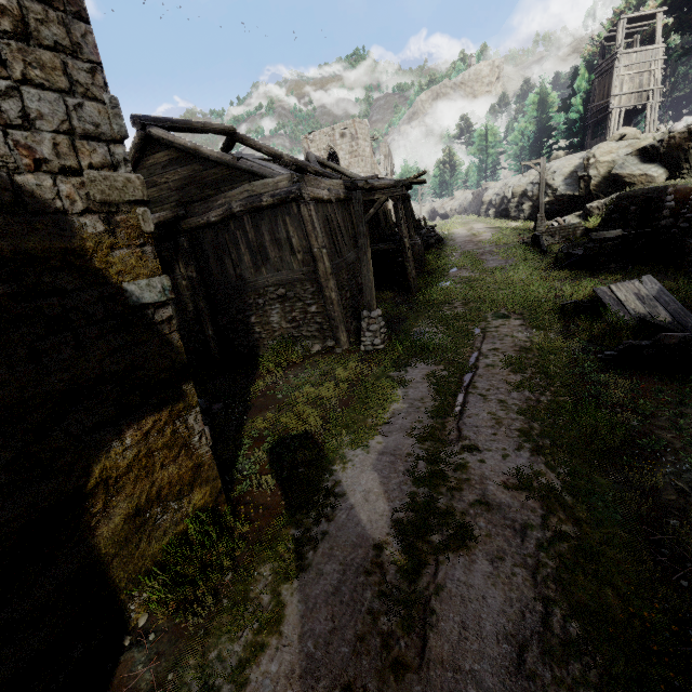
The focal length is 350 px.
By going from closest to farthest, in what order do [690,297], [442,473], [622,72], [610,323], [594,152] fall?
[442,473]
[610,323]
[690,297]
[594,152]
[622,72]

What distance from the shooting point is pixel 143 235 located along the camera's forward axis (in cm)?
466

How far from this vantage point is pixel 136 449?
4.66 m

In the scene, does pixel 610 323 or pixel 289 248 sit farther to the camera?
pixel 289 248

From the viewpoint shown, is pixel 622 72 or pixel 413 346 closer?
pixel 413 346

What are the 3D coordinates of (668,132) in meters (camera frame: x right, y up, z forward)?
(20.54, 13.59, 22.02)

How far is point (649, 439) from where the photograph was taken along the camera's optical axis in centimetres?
599

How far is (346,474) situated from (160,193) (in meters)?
11.6

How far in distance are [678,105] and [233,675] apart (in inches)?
2856

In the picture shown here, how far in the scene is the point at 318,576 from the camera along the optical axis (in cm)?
466

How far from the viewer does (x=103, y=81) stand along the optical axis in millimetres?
4164

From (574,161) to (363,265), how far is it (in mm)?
27587

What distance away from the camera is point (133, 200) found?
14.7 ft

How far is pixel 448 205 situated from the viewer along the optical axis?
199 ft

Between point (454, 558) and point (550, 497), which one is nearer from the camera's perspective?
point (454, 558)

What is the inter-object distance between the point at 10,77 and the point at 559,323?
12.2 metres

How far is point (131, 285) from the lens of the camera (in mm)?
4512

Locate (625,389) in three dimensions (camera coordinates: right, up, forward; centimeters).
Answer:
(584, -92, 723)

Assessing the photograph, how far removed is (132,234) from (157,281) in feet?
2.17

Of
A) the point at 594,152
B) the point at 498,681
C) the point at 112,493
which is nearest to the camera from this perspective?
the point at 498,681

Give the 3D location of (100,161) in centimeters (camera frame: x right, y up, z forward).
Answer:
(-296, 222, 416)

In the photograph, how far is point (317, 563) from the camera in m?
4.83

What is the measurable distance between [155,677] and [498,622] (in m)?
4.09
